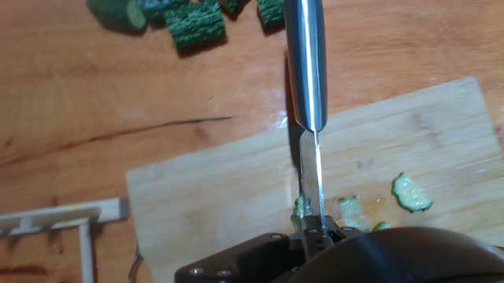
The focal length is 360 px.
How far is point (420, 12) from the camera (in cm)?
37.3
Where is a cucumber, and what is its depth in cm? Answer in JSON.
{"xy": [413, 200], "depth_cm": 33.0}
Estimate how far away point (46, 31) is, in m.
0.402
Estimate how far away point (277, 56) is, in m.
0.366
